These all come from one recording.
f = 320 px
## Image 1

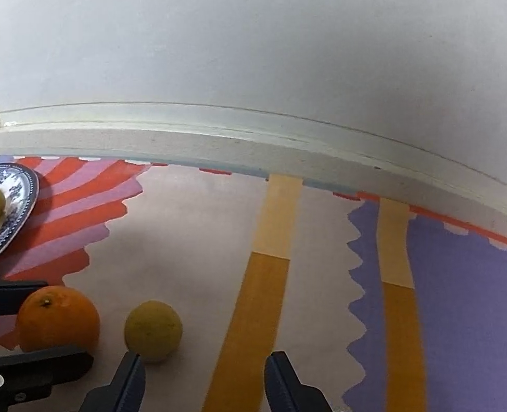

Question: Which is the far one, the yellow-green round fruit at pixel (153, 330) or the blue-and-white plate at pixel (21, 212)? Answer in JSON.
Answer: {"result": "blue-and-white plate"}

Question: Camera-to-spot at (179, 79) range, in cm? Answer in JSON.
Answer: {"result_cm": 23.6}

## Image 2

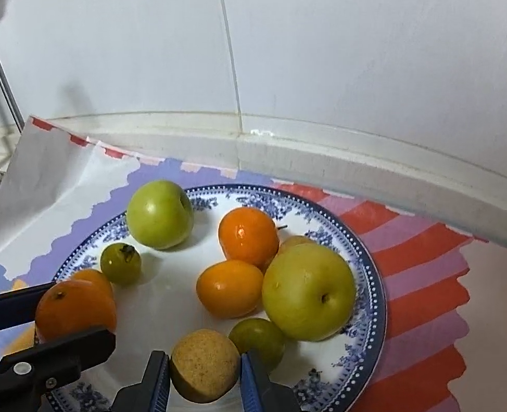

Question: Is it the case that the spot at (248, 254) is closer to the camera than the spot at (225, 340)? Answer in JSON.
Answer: {"result": false}

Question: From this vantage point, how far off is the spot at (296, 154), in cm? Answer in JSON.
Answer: {"result_cm": 26.2}

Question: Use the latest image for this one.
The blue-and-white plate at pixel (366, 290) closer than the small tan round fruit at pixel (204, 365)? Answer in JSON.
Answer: {"result": false}

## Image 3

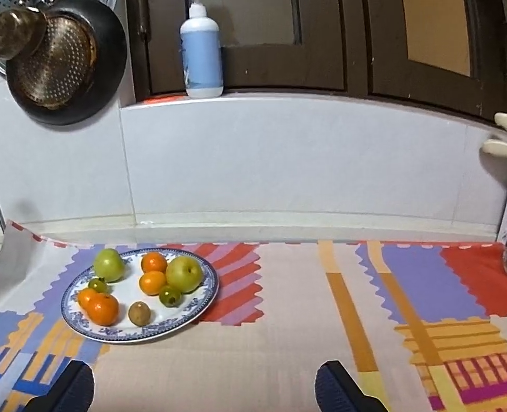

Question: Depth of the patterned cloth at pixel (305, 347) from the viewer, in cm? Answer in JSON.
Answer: {"result_cm": 31.8}

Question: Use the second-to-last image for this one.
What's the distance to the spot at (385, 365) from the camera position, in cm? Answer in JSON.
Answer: {"result_cm": 14.6}

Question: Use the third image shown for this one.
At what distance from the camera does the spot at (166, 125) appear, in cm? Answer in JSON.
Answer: {"result_cm": 47.6}

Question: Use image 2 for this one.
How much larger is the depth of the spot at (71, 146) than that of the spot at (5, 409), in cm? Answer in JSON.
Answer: {"result_cm": 26.3}

